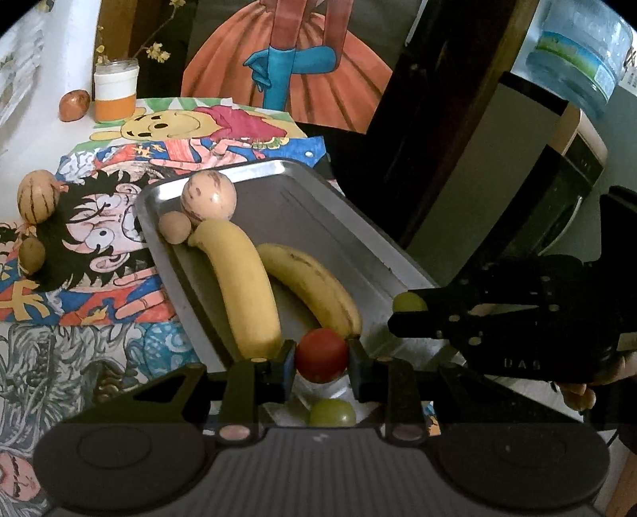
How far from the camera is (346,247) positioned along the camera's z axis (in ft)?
0.927

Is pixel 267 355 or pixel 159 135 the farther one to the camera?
pixel 159 135

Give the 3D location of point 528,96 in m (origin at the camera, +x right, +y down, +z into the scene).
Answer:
(0.500, -0.436, 0.478)

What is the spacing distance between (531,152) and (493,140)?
0.125m

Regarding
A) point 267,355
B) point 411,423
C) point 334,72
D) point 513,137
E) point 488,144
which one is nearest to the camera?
point 411,423

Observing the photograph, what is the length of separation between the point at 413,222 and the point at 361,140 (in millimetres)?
331

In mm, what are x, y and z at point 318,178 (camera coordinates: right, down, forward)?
(-3, -115, 330)

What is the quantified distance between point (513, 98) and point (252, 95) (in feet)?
2.298

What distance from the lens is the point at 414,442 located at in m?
0.055

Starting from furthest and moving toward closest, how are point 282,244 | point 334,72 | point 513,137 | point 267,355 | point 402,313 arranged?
point 334,72, point 513,137, point 282,244, point 402,313, point 267,355

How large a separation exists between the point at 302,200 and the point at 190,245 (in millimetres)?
139

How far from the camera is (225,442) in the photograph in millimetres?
55

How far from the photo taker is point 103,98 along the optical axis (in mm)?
319

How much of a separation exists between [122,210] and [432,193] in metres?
0.825

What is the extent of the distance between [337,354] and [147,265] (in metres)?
0.168

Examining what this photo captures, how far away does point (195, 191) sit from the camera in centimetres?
21.7

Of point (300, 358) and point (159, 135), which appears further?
point (159, 135)

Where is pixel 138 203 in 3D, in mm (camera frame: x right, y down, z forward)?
(-174, -70, 236)

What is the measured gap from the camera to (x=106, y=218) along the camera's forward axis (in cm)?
22.3

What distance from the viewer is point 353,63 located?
0.694 metres

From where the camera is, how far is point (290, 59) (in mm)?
643

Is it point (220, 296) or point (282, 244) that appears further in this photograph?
point (282, 244)

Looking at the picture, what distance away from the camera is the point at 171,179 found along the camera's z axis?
0.269 meters
